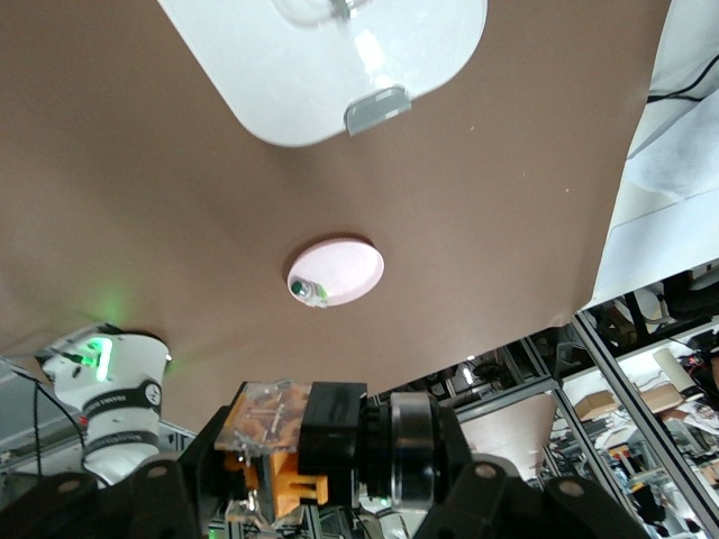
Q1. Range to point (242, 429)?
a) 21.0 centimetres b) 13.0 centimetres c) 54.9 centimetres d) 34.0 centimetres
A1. b)

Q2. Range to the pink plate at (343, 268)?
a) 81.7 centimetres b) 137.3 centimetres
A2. a)

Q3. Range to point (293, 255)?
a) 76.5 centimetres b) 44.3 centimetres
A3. a)

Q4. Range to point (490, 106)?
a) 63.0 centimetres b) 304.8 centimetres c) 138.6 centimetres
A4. a)

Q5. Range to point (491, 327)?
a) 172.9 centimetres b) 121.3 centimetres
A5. b)

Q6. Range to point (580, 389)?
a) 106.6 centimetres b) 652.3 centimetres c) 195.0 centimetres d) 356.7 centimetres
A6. c)

